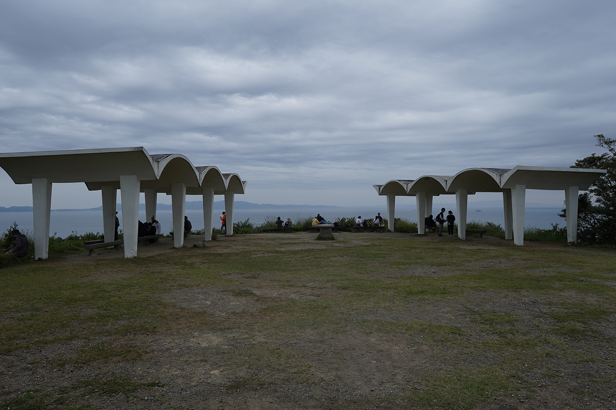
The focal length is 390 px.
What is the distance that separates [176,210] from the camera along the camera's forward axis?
1679 centimetres

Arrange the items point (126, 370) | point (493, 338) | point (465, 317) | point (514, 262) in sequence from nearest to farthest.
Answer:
1. point (126, 370)
2. point (493, 338)
3. point (465, 317)
4. point (514, 262)

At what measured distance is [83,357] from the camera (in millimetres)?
4600

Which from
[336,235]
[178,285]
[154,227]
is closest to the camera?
[178,285]

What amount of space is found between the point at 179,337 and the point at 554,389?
14.2 ft

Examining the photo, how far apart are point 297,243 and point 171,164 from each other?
22.8ft

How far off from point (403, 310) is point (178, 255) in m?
10.0

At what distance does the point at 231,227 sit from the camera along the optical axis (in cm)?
2505

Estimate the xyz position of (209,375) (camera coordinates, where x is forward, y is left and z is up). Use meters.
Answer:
(4.08, 1.01, -1.75)

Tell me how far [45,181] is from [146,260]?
4.16m

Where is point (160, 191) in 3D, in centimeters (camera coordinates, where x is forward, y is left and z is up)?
(2319, 867, 77)

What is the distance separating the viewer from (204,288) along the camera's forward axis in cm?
843

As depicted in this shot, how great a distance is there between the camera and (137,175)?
12.8 meters

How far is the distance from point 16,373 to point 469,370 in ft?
15.6

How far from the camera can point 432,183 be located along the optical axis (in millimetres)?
23515

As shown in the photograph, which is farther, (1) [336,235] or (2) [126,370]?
(1) [336,235]

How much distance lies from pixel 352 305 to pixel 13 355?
4702 millimetres

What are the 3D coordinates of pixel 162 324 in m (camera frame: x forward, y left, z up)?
(5.81, 2.14, -1.75)

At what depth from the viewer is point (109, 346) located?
4.94 m

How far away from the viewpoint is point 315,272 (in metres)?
10.2

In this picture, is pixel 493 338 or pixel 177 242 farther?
pixel 177 242

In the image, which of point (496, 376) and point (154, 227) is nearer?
point (496, 376)

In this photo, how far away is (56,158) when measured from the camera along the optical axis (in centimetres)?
1221
